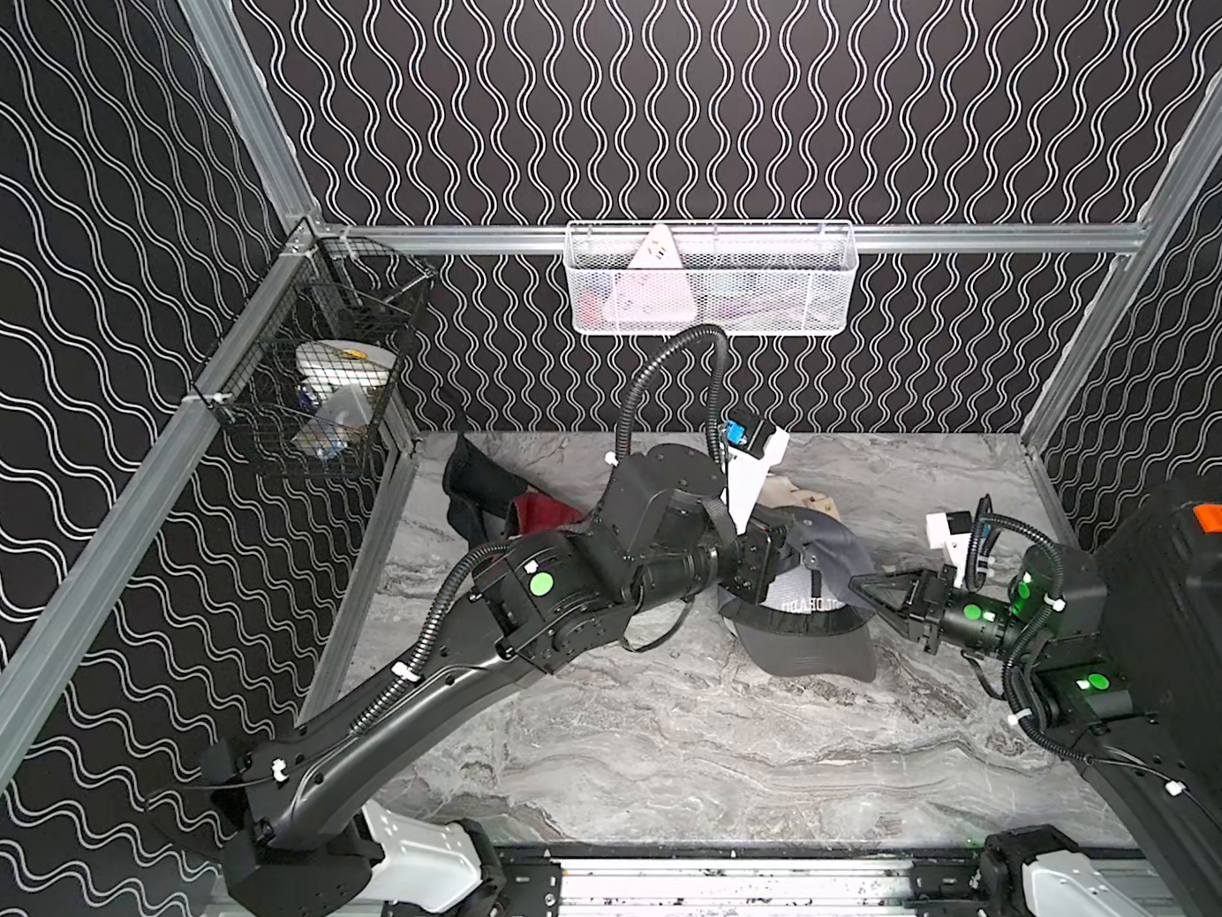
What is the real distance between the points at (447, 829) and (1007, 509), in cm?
97.6
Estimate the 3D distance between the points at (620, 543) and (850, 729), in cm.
59.5
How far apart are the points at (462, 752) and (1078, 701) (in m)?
0.719
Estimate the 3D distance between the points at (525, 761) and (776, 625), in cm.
37.7
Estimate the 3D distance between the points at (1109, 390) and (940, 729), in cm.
61.6
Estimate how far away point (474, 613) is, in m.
0.424
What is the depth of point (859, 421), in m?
1.257
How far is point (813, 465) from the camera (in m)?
1.195
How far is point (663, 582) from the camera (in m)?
0.468
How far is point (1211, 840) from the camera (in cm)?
45.8
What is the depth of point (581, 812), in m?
0.824
